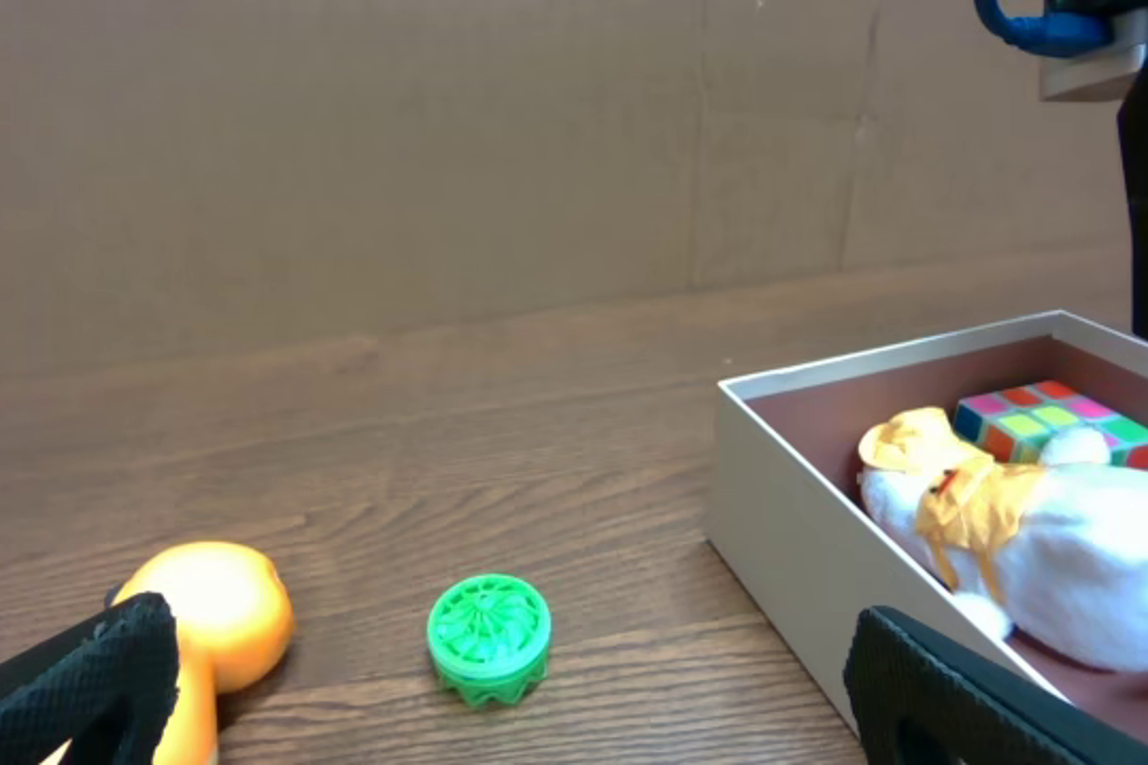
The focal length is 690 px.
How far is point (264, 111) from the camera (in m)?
0.502
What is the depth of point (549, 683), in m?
0.283
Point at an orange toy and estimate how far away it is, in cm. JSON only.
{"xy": [217, 625], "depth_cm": 26.2}
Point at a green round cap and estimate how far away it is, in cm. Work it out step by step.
Pixel: (487, 636)
Opposite edges: (488, 574), (488, 702)
Span in pixels = 702 - 574 = 128 px
Actual span ~ 5.3 cm
Distance from the camera = focal length * actual span / span in pixels = 690 * 5.3 / 128 = 28.6 cm
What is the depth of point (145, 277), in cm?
54.9
